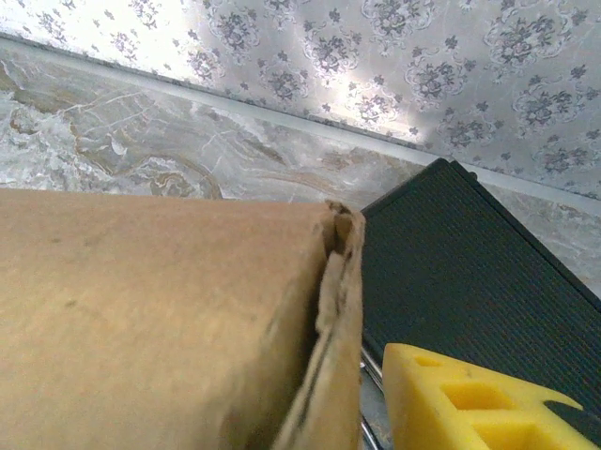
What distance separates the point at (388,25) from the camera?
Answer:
0.351 m.
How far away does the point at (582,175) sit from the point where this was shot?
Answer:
0.435 m.
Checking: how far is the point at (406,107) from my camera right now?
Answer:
0.433 m.
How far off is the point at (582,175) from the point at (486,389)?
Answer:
0.482 m.
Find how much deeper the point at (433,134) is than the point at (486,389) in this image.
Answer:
0.386 m.
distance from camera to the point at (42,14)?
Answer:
0.499 m.
